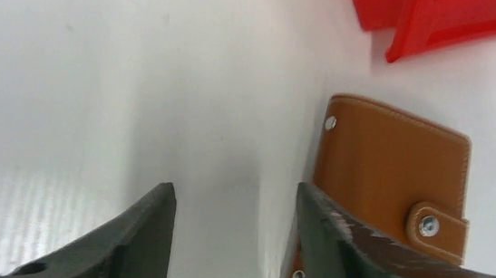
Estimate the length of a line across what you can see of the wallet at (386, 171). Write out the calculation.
Actual size ≈ 7.7 cm
Opposite edges: (319, 146), (463, 201)
Size in the image = √((463 - 319)² + (201 - 146)²) = 154 px
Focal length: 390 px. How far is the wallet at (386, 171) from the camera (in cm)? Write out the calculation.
Depth = focal length · actual size / size in the image = 390 · 7.7 / 154 = 19.5 cm
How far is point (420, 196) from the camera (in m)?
0.184
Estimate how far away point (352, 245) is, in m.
0.085
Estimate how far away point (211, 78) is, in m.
0.186
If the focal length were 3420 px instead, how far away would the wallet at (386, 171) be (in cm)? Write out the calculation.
Depth = focal length · actual size / size in the image = 3420 · 7.7 / 154 = 171.0 cm
